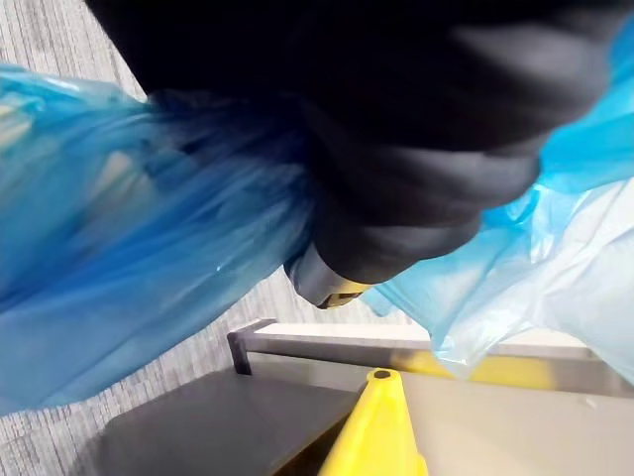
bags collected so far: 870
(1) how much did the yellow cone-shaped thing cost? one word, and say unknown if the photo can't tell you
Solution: unknown
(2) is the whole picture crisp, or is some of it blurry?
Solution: some of it is blurry
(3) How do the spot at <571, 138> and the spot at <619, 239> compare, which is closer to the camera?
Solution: spot at <571, 138>
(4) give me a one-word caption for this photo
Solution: bagging
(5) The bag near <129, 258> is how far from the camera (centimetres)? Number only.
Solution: 10.4
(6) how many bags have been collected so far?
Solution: 870 bags
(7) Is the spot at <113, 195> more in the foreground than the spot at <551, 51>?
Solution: Nope
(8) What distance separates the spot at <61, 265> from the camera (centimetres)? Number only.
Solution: 10.1
